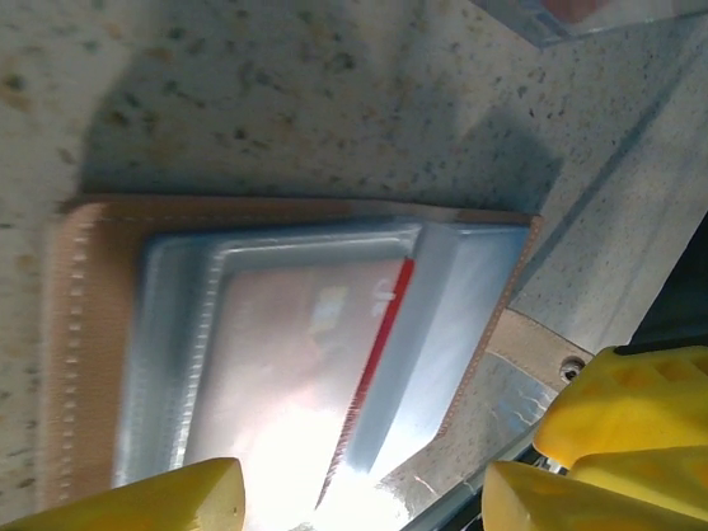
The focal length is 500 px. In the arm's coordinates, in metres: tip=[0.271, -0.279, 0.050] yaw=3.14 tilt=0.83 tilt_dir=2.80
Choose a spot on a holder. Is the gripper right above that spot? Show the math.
Holder: at (76, 342)
Going straight down, the gripper lands at: (273, 404)
Gap right in the image ~ -0.027 m
Gap up in the image ~ 0.031 m
Image right, in the arm's axes = (cos(yaw), sin(yaw)) = (cos(3.14), sin(3.14)) = (-1.000, 0.002)
Image up, in the arm's axes = (-sin(yaw), cos(yaw)) = (-0.002, -1.000)
Move = gap right * image right + gap up * image up = -0.027 * (-1.000, 0.002) + 0.031 * (-0.002, -1.000) = (0.027, -0.031) m
Goal = tip + move = (0.271, -0.279) + (0.027, -0.031) = (0.298, -0.310) m
Distance to move = sqrt(0.027**2 + (-0.031)**2) = 0.041 m
Lined up (within 0.02 m)? 0.041 >= 0.02, so no
